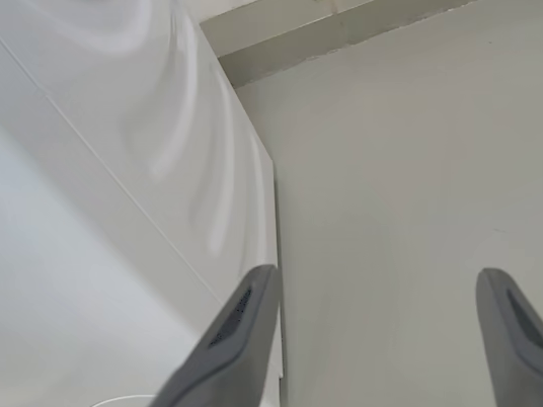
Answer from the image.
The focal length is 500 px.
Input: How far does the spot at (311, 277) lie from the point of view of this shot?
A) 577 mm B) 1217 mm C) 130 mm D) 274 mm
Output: A) 577 mm
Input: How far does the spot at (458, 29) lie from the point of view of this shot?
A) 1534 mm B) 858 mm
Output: B) 858 mm
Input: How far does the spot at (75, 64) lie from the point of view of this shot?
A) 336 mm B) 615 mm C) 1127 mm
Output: A) 336 mm
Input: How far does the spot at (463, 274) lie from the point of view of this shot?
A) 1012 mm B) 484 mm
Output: B) 484 mm
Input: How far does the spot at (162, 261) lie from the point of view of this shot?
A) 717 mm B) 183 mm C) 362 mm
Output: C) 362 mm
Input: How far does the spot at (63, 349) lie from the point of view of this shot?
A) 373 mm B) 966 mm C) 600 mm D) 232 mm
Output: A) 373 mm
